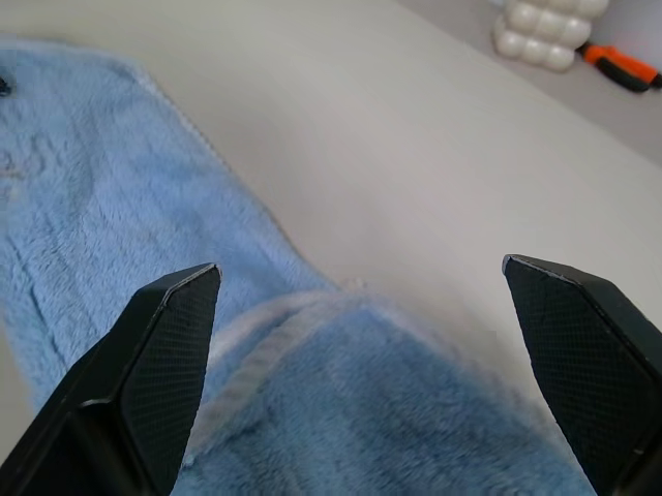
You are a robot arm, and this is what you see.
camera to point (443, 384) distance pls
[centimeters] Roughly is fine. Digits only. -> 13
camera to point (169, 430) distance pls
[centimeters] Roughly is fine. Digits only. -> 7
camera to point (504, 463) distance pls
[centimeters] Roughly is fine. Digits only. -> 12
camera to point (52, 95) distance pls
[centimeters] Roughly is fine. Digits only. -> 22
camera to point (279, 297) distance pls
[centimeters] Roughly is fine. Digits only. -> 16
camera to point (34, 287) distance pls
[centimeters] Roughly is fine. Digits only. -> 14
